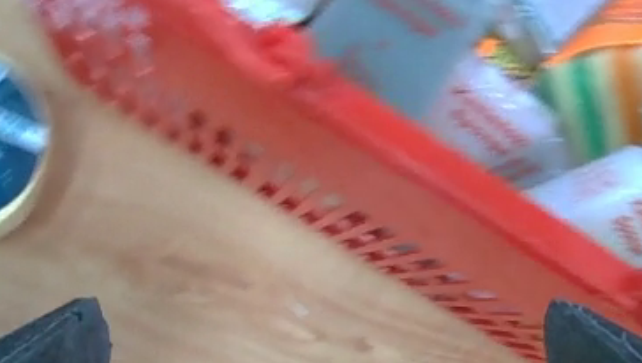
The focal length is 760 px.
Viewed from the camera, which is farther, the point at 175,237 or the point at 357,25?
the point at 175,237

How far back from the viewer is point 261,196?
472 millimetres

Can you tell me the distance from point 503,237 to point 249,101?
0.365 ft

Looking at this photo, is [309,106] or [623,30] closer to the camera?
[309,106]

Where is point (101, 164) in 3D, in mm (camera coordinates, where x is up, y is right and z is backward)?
(9, -130, -452)

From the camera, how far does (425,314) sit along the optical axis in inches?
18.96

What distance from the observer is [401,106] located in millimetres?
377

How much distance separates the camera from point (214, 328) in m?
0.445

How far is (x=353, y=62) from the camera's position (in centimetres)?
36.6

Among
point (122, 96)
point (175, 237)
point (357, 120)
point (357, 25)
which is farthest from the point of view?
point (175, 237)

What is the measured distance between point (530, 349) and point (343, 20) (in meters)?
0.228

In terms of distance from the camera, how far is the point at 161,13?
0.773 feet

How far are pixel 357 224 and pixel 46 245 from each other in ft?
0.601

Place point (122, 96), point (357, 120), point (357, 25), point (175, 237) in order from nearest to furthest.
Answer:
point (357, 120) → point (357, 25) → point (122, 96) → point (175, 237)

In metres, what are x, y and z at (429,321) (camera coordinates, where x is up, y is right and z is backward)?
(-0.090, 0.070, -0.481)

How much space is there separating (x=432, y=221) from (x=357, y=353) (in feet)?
0.660

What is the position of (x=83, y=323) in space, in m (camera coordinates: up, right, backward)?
(-0.026, -0.043, -0.135)

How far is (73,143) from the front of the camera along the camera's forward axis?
451mm

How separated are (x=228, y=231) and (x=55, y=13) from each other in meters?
0.168

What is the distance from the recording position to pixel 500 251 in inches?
10.75

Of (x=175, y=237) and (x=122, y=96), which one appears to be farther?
(x=175, y=237)

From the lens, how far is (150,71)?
0.347 meters

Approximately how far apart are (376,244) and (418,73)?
0.091 metres
